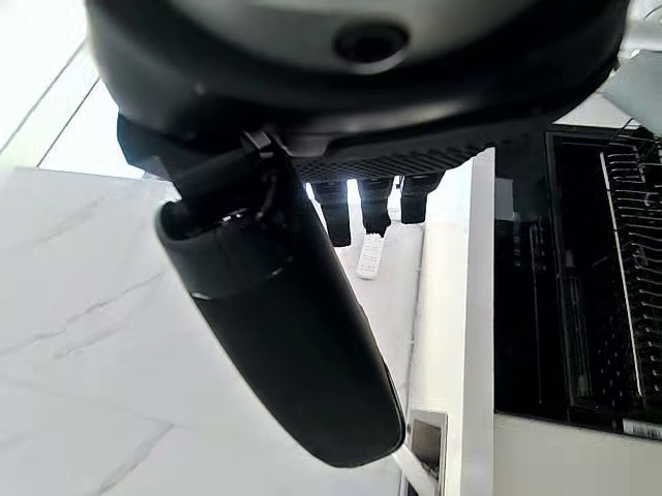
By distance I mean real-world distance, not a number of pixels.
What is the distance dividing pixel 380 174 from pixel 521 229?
580 mm

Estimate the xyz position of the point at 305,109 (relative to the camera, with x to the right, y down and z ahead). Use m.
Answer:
(-0.004, -0.025, 0.052)

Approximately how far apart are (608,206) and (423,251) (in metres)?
0.410

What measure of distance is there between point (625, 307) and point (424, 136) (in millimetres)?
632

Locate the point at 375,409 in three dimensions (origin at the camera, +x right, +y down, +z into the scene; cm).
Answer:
(1.1, 3.7, 7.8)

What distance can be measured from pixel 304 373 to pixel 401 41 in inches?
2.51

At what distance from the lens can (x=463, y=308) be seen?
485 mm

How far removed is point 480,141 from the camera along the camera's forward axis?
6.6 cm

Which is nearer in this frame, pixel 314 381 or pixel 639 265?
pixel 314 381

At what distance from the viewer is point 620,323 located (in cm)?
48.6

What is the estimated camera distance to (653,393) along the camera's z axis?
1.431 ft

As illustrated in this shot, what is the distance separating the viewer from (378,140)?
0.061 m

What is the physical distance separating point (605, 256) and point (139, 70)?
0.696 meters

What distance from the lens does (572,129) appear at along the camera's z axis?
63.3 cm

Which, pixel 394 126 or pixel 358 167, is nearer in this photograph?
pixel 394 126

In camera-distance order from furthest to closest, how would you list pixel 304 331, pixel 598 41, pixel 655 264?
pixel 655 264 → pixel 304 331 → pixel 598 41

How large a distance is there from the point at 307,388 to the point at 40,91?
2.180 metres

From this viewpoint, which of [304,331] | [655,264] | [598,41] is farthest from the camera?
[655,264]

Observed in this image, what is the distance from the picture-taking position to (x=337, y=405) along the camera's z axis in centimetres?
7.3

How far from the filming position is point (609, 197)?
56.8 cm

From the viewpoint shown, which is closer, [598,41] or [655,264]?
[598,41]

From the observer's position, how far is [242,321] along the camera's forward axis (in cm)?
6.1

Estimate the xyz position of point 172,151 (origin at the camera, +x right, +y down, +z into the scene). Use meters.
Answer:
(-0.027, -0.019, 0.053)
